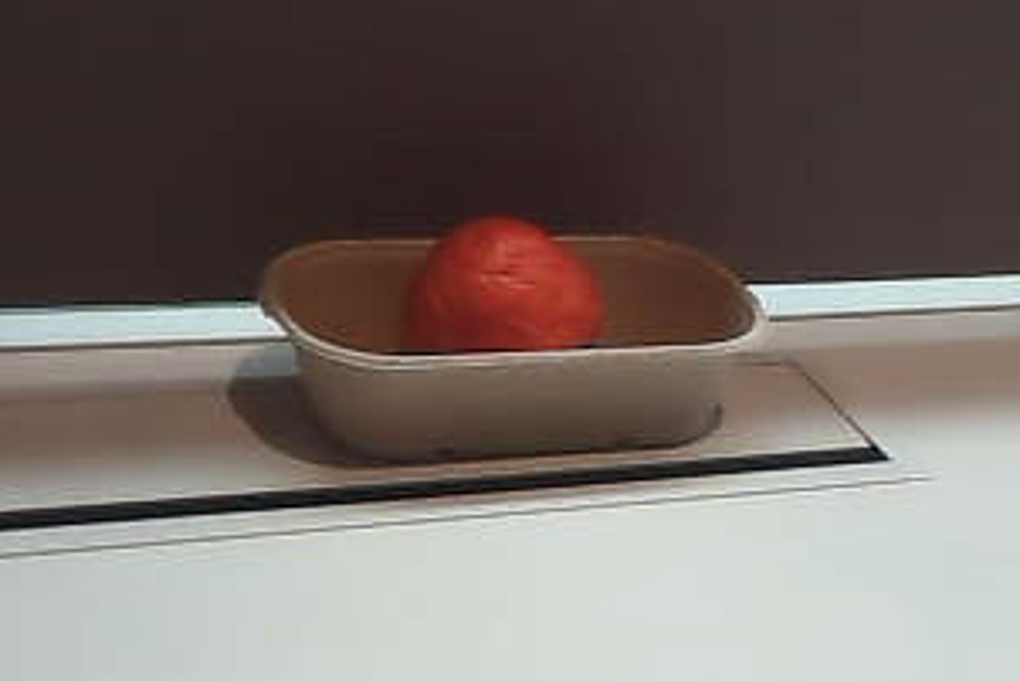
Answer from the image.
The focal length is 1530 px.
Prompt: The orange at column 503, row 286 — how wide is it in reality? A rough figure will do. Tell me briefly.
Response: My estimate is 7 centimetres.

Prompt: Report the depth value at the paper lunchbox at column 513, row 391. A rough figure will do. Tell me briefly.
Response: It's roughly 55 centimetres from the lens.

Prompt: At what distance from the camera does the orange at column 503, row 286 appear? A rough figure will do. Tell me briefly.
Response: Around 55 centimetres.

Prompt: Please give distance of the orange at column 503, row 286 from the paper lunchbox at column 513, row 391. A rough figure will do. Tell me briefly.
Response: approx 4 centimetres

